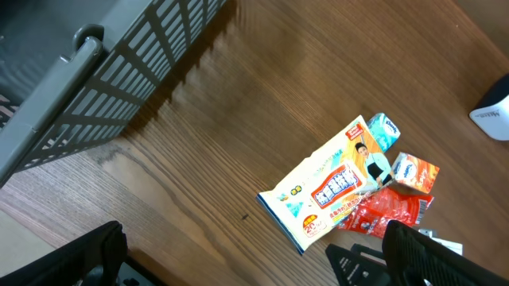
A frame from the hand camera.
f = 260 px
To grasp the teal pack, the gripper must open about 4.0 centimetres.
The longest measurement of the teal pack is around 5.6 centimetres.
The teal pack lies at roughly 44.2 centimetres from the camera.
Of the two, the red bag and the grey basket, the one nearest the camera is the grey basket.
